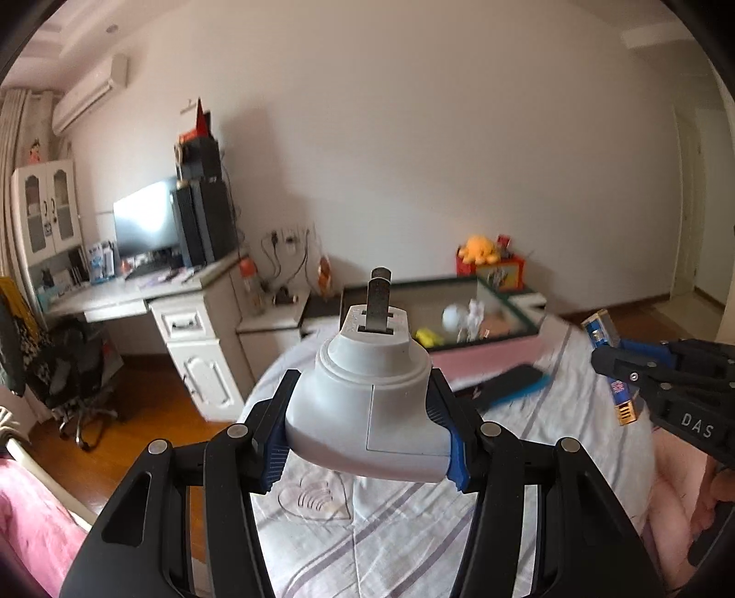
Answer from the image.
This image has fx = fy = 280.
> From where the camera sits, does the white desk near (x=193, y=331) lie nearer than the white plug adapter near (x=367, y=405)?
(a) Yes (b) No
b
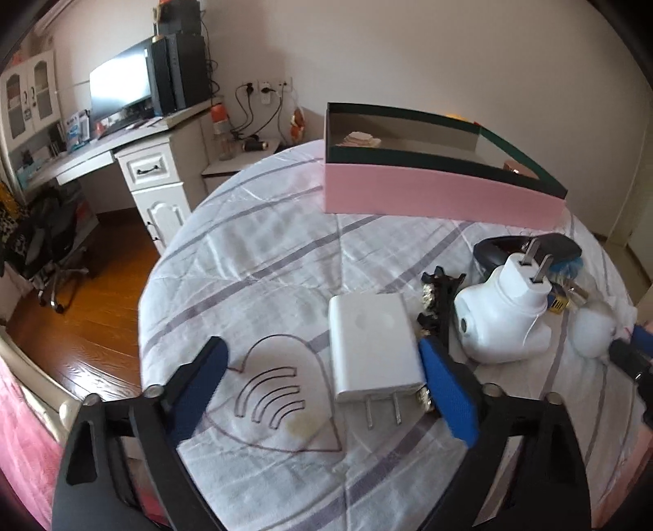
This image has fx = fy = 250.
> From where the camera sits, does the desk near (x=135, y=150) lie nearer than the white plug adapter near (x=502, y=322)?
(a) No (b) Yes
a
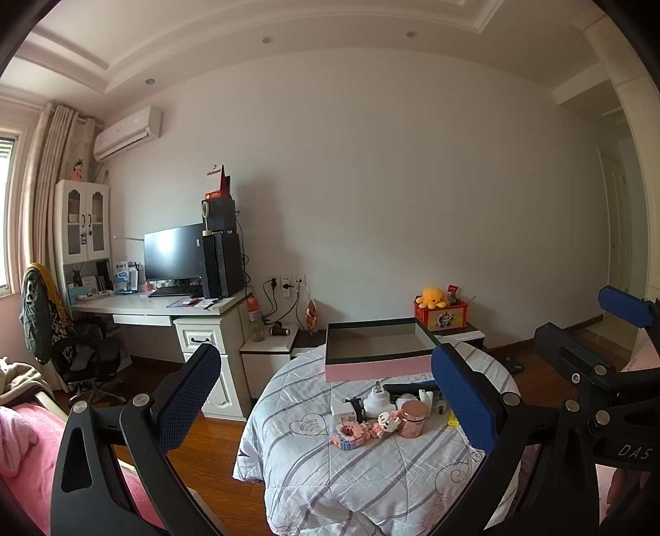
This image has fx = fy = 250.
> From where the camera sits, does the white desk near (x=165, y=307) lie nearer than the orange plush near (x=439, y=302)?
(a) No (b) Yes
b
